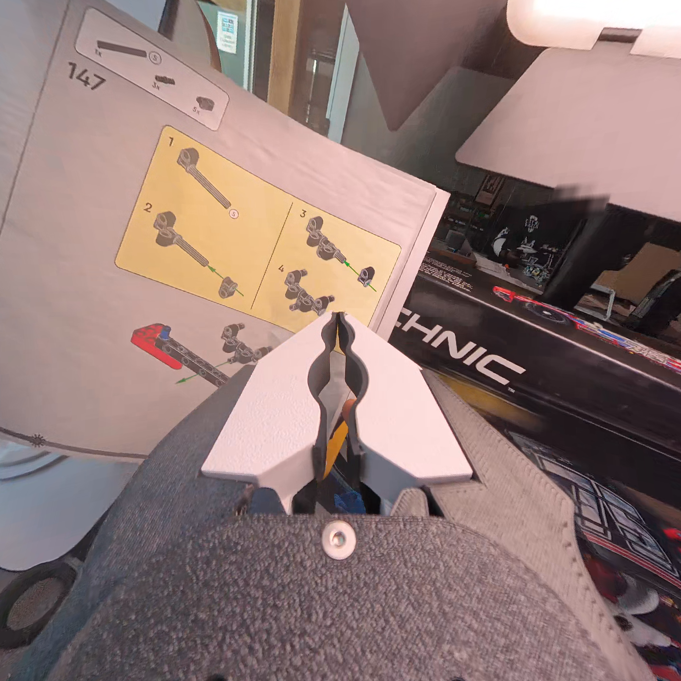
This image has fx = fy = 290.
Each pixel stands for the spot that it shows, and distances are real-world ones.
What's the spatial distance between the spot at column 495, row 225 and the spot at column 171, row 127? 241.5 centimetres
Camera-to-spot at column 668, row 678 range? 14.8 centimetres
The spot at column 27, row 622 or the spot at column 171, row 127, farther from camera? the spot at column 27, row 622
Find how much deeper the spot at column 495, row 225 is than the spot at column 217, row 214 in this image. 194.5 centimetres
Between the spot at column 240, row 383 and the spot at column 215, row 98, which is nearer the lens? the spot at column 240, row 383
how far between the spot at column 217, row 214 and the spot at column 215, row 98 4.9 centimetres
